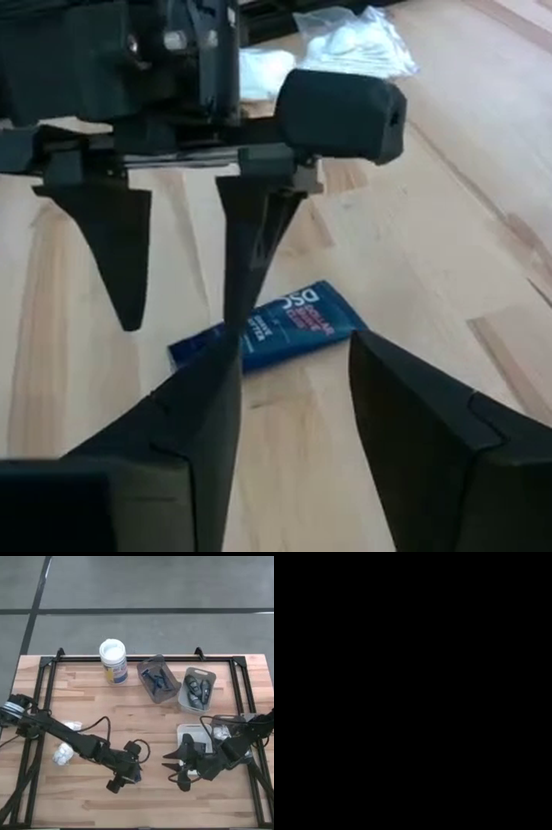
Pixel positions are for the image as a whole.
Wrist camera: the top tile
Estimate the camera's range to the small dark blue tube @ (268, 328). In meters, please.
0.262
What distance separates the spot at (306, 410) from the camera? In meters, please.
0.247
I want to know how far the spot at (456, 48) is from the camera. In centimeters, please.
46.2
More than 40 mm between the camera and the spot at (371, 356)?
Yes
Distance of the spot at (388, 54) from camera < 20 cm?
No
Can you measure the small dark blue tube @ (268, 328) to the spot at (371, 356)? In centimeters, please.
17.3
